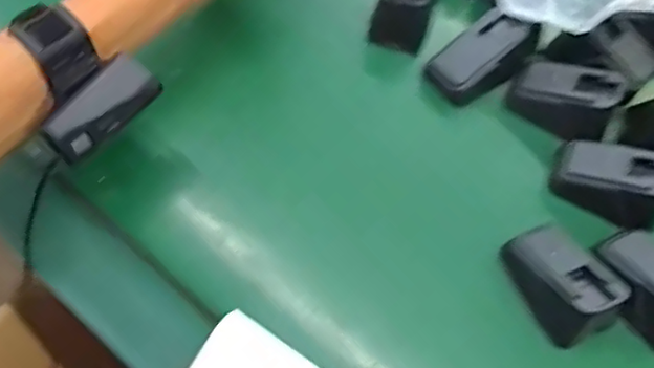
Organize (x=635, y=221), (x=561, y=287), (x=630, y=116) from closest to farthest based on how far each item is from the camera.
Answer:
(x=561, y=287) → (x=635, y=221) → (x=630, y=116)

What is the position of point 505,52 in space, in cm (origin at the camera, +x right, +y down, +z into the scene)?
(12.0, -9.0, 44.6)

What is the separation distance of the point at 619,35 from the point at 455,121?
0.121 meters

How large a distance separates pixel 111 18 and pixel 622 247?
339 mm

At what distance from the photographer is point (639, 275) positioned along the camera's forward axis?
15.64 inches

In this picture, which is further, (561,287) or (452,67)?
(452,67)

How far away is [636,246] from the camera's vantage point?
0.409 metres

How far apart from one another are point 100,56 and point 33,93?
0.048 meters

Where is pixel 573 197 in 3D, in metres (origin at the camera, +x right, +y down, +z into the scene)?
(0.157, 0.008, 0.436)

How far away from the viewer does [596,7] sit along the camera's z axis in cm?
43.6

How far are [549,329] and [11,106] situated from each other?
1.119 feet

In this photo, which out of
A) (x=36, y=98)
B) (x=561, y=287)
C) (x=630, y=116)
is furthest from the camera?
(x=630, y=116)

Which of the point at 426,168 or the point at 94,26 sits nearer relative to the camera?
the point at 94,26

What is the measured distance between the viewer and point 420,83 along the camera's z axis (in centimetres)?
47.5

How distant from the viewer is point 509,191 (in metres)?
0.458

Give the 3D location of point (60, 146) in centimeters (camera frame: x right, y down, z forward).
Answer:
(-15.0, -2.1, 33.8)

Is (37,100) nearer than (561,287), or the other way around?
(37,100)

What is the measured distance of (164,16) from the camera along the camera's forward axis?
1.297ft

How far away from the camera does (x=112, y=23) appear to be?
1.209ft

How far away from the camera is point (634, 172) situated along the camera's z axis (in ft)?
1.365

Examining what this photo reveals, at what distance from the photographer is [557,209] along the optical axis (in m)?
0.442

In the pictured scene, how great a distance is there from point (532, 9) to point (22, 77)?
1.071ft
